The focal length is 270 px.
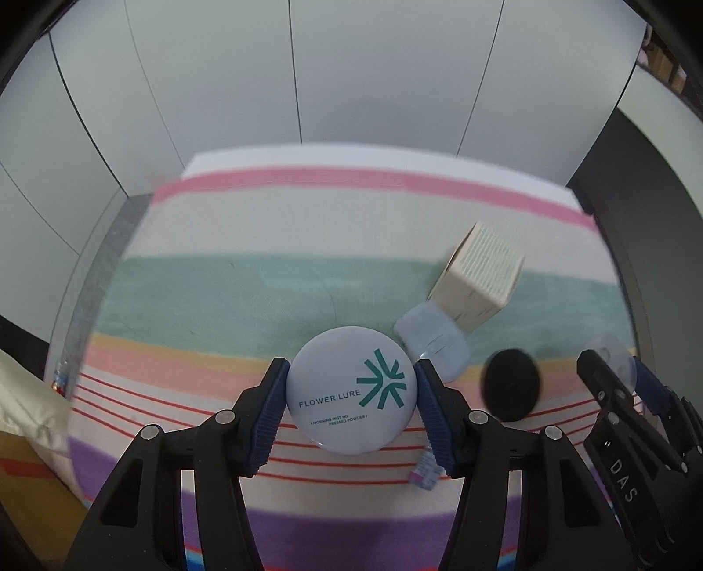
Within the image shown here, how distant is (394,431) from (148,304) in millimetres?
216

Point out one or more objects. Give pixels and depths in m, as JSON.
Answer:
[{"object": "round white powder compact", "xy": [352, 389], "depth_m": 0.103}, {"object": "striped cloth", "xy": [246, 286], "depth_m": 0.196}]

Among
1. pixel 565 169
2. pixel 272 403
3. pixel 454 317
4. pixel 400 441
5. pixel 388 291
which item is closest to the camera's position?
pixel 272 403

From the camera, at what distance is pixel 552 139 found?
52.1cm

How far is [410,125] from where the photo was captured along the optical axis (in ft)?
2.010

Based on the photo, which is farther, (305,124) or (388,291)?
(305,124)

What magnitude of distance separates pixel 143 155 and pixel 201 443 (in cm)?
111.4

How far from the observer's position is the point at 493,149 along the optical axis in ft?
2.043

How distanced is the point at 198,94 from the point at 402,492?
917 mm

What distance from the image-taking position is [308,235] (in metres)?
0.217

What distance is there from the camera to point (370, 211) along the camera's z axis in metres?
0.231

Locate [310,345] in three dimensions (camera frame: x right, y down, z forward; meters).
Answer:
(-0.017, 0.020, 0.113)

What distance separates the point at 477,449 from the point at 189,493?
0.189 meters

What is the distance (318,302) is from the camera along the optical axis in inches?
7.57

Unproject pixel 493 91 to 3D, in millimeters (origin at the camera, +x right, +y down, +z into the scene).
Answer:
(360, -519, 458)

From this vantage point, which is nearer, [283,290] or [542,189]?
[283,290]

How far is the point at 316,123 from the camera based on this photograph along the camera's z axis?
63.1 cm

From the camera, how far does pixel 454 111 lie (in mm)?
545
